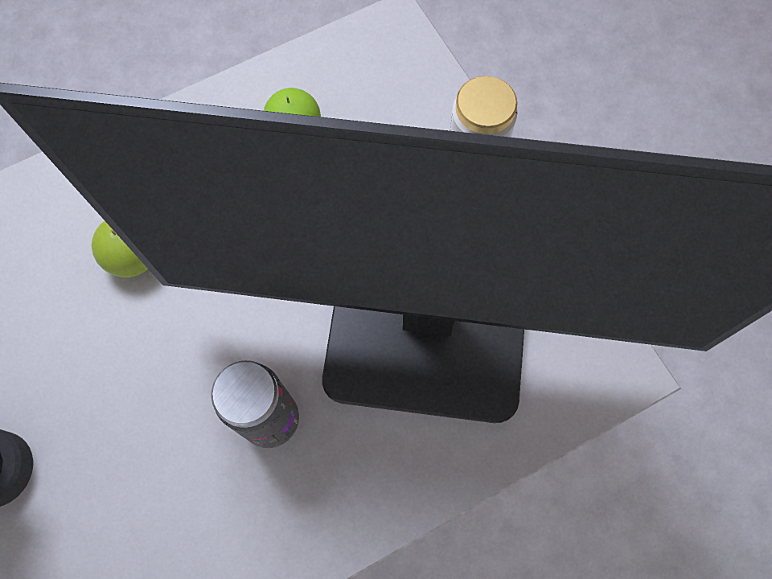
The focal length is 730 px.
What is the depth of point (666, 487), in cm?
148.0
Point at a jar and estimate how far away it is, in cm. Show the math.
Pixel: (255, 404)
Edge pixels: (236, 431), (276, 375)
Apparent span = √((276 − 236)² + (431 − 375)²) = 69 px
Actual span ≈ 6.4 cm
Distance = focal length × actual span / apparent span = 730 × 6.4 / 69 = 67.7 cm
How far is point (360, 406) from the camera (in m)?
0.813
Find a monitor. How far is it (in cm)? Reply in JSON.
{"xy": [419, 236], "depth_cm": 54.8}
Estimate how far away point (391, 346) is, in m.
0.825
